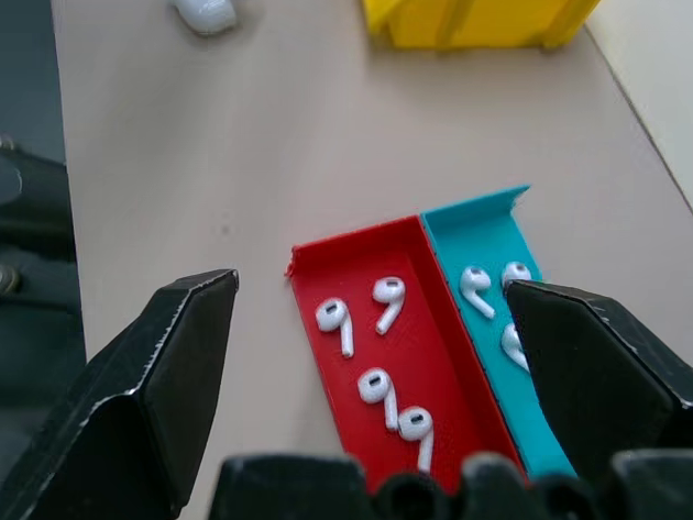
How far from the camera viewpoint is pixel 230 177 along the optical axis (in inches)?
10.32

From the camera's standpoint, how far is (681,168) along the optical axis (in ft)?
1.019

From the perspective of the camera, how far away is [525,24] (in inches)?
12.52

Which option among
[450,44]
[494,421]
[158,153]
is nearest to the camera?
[494,421]

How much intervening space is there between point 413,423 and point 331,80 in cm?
22.6

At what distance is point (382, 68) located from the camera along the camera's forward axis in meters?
0.310

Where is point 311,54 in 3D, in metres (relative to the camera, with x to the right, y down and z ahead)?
(-0.024, -0.145, 0.305)

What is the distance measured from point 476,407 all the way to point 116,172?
24.1 centimetres

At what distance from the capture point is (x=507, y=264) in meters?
0.265

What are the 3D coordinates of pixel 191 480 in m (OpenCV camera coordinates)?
(-0.026, 0.037, 0.072)

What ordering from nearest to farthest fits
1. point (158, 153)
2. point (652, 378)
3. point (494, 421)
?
point (652, 378)
point (494, 421)
point (158, 153)

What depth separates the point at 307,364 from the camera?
23.1cm

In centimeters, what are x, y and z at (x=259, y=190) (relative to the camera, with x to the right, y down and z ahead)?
(-5.3, -4.2, 26.2)

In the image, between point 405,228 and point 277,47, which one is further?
point 277,47

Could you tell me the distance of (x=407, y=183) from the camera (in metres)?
0.278

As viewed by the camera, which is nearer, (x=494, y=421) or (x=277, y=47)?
(x=494, y=421)

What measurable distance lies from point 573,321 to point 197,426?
0.224 feet

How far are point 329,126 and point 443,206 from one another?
0.091 metres

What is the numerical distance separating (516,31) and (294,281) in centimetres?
25.3

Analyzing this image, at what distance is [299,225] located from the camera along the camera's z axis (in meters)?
0.257

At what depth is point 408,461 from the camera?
0.219 metres

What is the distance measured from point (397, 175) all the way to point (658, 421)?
23.3cm
